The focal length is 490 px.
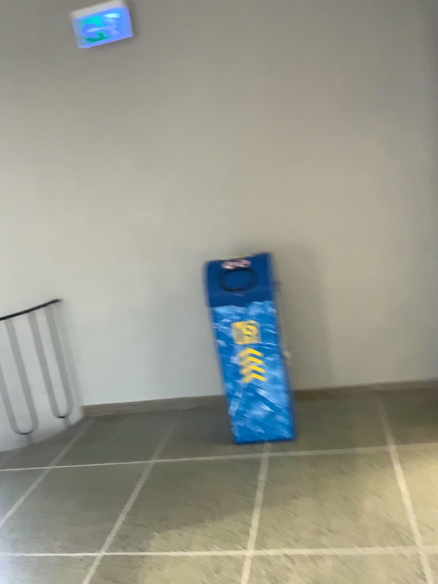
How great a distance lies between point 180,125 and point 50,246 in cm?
125

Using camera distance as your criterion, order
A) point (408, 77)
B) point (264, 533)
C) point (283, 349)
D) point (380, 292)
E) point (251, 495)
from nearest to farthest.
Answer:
point (264, 533) → point (251, 495) → point (408, 77) → point (380, 292) → point (283, 349)

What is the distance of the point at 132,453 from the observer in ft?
9.79

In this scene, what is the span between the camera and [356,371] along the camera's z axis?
10.6 feet

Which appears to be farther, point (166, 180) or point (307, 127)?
point (166, 180)

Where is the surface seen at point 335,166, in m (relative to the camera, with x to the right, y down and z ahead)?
(0.70, -0.75, 2.93)

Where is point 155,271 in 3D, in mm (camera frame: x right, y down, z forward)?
(-443, -129, 3332)

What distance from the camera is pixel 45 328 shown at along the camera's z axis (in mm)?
3609

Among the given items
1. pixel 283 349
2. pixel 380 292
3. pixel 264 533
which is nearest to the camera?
pixel 264 533

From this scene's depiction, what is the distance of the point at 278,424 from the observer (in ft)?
9.22

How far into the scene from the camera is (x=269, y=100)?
2.92 metres

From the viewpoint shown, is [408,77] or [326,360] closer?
[408,77]

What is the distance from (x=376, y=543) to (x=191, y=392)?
178 centimetres

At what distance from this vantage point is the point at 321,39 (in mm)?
2779

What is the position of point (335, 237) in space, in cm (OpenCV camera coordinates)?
(72, -33, 303)

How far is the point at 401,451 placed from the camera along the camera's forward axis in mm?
2533

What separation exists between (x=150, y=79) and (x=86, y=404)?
2349 mm

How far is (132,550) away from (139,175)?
7.13 ft

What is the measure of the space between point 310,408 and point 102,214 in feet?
6.21

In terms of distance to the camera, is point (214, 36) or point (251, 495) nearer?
point (251, 495)

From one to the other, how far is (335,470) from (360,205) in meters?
1.53

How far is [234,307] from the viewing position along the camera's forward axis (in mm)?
2688

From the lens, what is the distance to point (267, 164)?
301 centimetres
